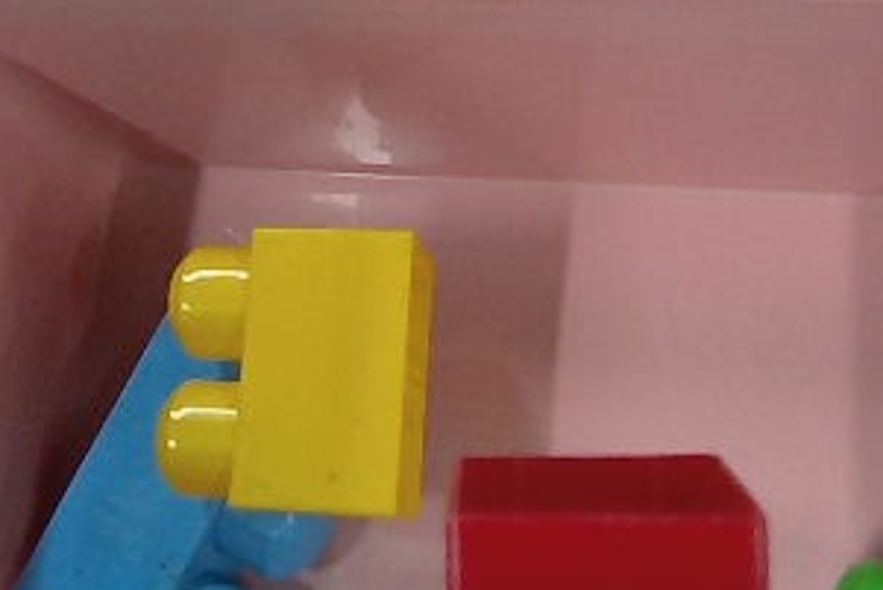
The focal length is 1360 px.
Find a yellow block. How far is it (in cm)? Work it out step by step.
Location: (324, 309)
Edge pixels: (287, 508), (304, 230)
Size in the image = sqrt((304 - 287)^2 + (508 - 230)^2) = 279 px
Physical size: about 6.2 cm
Depth = focal length * physical size / size in the image = 1360 * 6.2 / 279 = 30.2 cm
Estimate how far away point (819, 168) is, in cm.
33.4
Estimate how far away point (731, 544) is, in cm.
13.6
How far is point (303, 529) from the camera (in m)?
0.32
